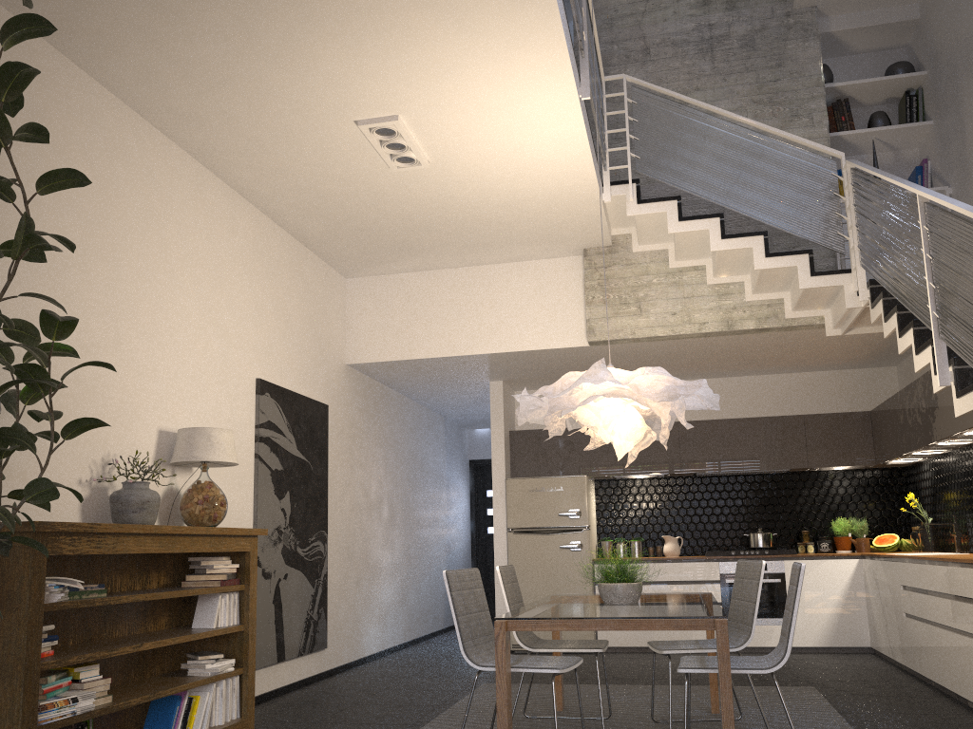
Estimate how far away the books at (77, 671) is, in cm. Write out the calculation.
Edges: (54, 674), (99, 669)
Actual span ≈ 20.9 cm
Span in pixels = sqrt((99 - 54)^2 + (674 - 669)^2) = 45 px
Focal length ≈ 840 px
Distance from the camera = focal length * actual span / span in pixels = 840 * 20.9 / 45 = 390.1 cm
